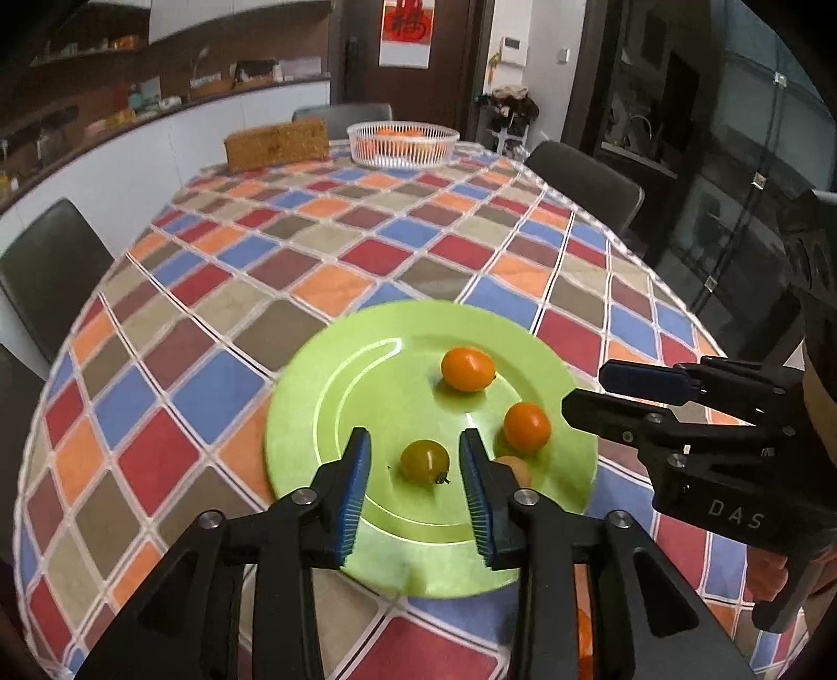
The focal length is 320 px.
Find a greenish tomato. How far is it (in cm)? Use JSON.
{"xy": [425, 461], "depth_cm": 17.1}
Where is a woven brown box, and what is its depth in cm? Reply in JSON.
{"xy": [276, 144], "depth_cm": 57.7}
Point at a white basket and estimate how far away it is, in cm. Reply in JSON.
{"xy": [402, 142], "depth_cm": 56.1}
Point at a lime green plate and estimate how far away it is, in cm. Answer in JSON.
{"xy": [324, 418], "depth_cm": 20.1}
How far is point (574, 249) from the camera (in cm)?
42.2
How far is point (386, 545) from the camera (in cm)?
14.9
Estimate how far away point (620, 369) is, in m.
0.15
